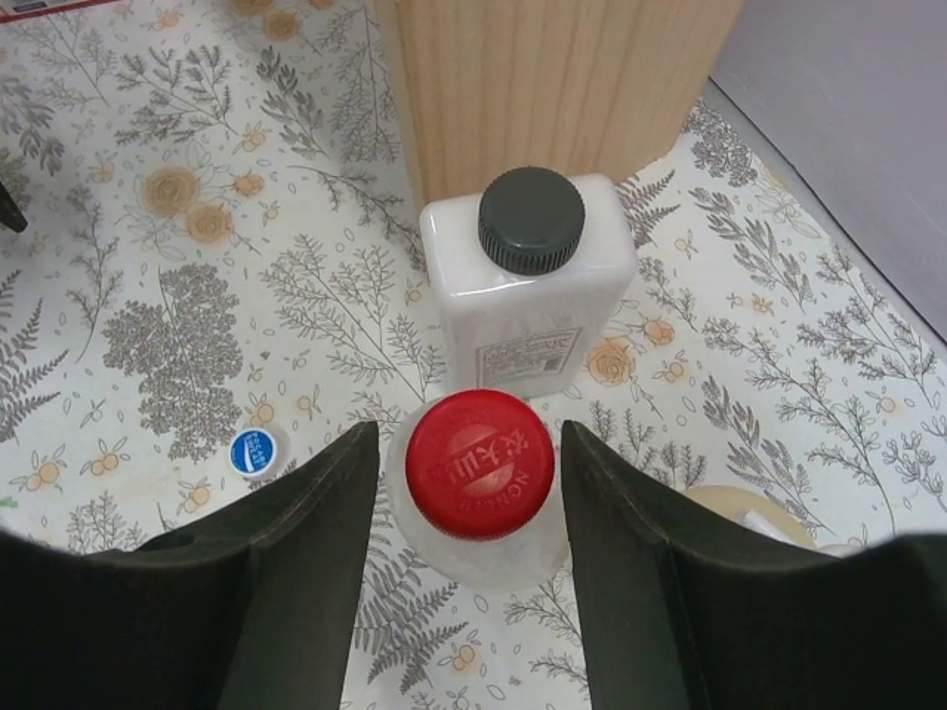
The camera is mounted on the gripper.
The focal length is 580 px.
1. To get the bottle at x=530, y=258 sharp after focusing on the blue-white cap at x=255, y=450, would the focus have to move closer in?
yes
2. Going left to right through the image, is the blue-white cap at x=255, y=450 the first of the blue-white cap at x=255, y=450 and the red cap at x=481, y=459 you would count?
yes
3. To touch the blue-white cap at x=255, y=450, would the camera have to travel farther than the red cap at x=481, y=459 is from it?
yes
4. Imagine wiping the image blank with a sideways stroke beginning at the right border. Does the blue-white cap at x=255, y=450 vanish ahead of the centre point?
no
